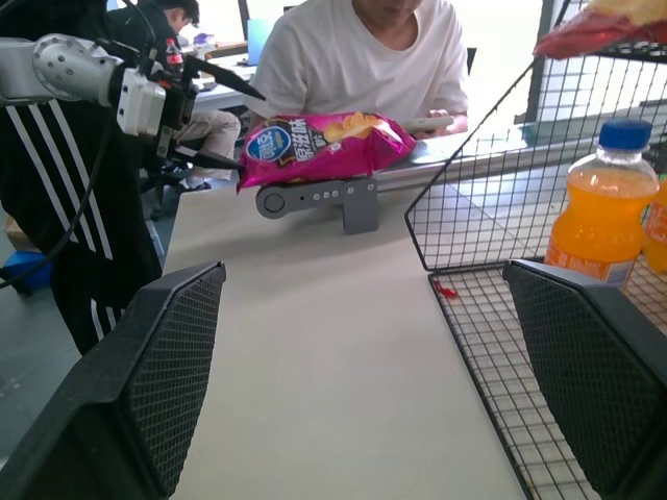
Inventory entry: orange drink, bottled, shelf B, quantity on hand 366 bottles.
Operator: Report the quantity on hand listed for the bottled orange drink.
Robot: The quantity on hand is 366 bottles.
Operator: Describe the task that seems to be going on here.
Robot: A robot seems to be handling a snack bag at a table, perhaps scanning or sorting groceries.
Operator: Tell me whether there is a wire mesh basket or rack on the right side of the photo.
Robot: Yes, there is.
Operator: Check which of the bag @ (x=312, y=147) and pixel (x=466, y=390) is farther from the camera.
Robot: the bag @ (x=312, y=147)
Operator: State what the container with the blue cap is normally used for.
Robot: Holding a drink
